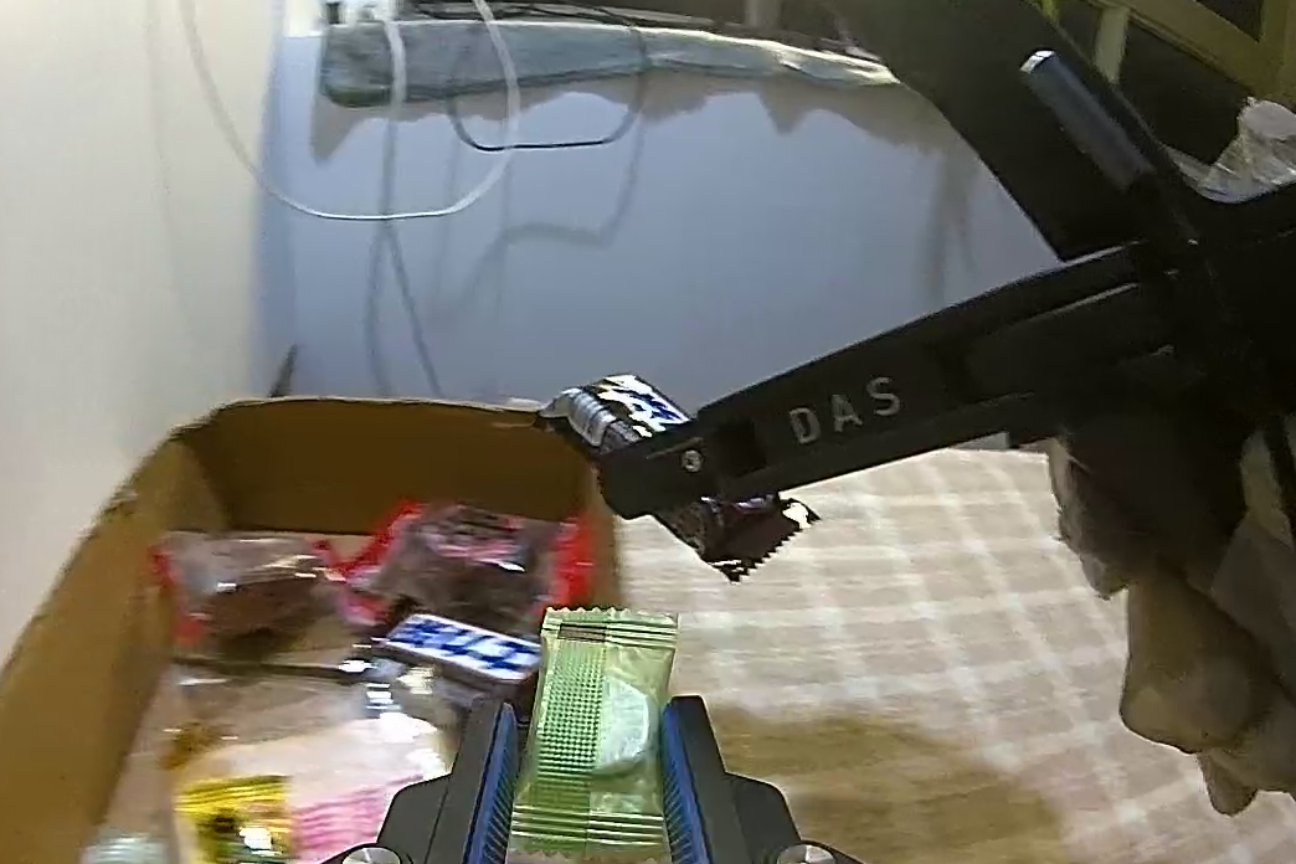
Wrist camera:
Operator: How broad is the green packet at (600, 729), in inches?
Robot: roughly 0.8 inches
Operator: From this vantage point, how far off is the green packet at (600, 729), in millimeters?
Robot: I'd estimate 115 millimeters.
